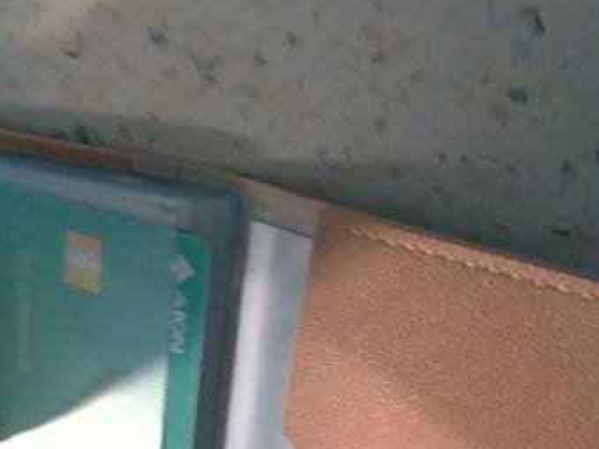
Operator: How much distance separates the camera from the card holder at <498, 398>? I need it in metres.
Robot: 0.109 m.
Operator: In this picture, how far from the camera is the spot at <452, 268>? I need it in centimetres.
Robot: 10.9 cm.
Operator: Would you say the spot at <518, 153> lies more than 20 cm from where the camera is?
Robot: No.
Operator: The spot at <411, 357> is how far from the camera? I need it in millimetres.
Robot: 114 mm.
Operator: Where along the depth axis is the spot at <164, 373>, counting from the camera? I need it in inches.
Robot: 4.9 in.
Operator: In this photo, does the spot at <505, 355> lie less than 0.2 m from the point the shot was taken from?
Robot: Yes.
